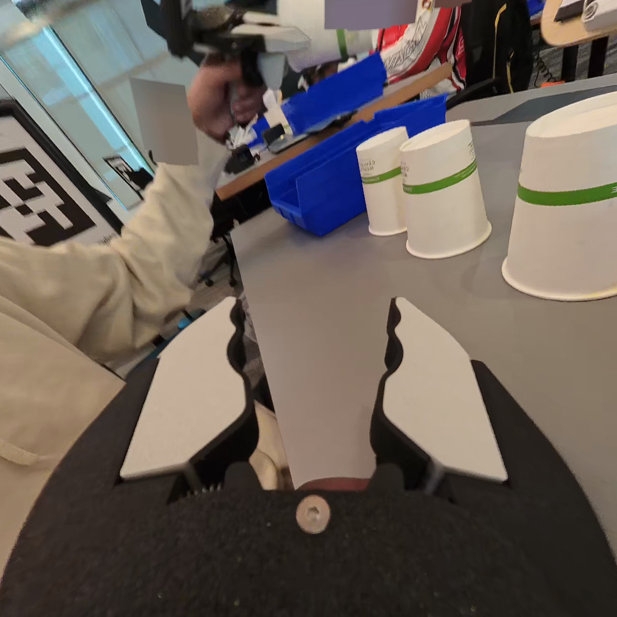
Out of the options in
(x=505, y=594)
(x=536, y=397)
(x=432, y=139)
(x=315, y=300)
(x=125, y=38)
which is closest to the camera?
(x=505, y=594)

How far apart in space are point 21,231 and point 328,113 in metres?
0.820

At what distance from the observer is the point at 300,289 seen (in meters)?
0.380

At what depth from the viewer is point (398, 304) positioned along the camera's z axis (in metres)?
0.115

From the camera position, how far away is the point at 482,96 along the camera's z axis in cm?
120.6

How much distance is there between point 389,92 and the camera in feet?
2.725

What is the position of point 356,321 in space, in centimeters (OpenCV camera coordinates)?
(4.9, 1.4, 28.1)

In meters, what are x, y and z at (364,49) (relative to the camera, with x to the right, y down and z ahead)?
(0.073, -0.329, 0.371)

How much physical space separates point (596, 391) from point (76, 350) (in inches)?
17.89

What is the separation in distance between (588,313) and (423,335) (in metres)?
0.175

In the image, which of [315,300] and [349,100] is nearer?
[315,300]

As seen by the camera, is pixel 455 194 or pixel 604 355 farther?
pixel 455 194

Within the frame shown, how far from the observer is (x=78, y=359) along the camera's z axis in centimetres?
31.6

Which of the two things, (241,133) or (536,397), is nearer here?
(536,397)

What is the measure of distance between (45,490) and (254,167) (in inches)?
35.19

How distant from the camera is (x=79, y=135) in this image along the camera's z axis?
415.2 centimetres

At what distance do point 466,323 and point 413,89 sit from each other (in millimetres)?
861

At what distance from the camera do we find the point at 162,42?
390.9cm

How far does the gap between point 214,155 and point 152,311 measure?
24.5 centimetres

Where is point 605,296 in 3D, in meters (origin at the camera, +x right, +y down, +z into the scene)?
(0.206, -0.008, 0.188)

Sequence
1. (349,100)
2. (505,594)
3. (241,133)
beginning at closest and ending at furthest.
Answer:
(505,594) < (349,100) < (241,133)

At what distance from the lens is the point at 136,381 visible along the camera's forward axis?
0.266ft

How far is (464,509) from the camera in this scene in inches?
2.01
